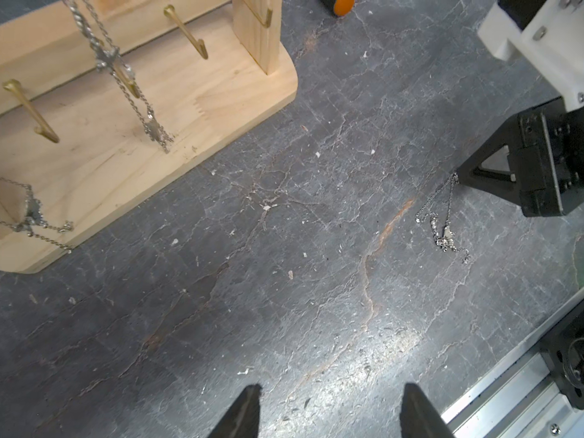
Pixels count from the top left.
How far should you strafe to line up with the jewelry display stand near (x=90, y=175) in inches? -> 6.4in to the left
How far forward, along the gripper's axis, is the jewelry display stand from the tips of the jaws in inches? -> 5.1in
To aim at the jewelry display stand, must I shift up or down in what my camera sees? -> Up
